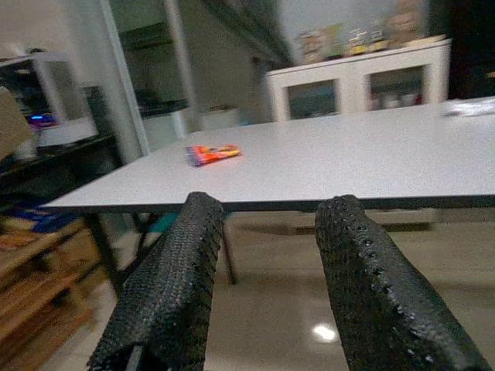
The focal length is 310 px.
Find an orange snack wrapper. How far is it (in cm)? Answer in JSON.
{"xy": [213, 153], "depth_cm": 76.8}
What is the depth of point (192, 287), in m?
0.06
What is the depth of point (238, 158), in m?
0.75
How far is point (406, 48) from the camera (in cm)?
121.1
